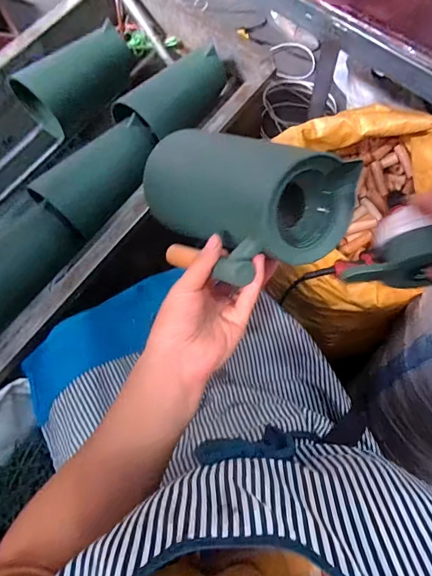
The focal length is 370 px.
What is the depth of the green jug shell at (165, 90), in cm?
77.1
